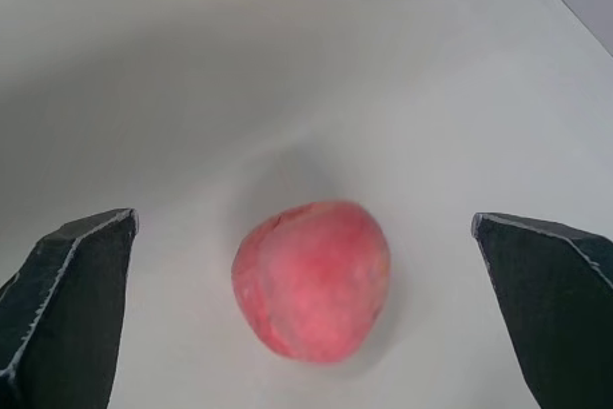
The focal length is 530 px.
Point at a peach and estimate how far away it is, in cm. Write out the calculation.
Position in the image: (310, 270)
Edges: (311, 203), (311, 361)
Apparent size = 361 - 203 = 158 px
Actual size ≈ 5.5 cm
Depth = focal length · actual size / apparent size = 530 · 5.5 / 158 = 18.4 cm
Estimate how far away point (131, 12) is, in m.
0.248
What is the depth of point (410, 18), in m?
0.283
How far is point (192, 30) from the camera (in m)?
0.251
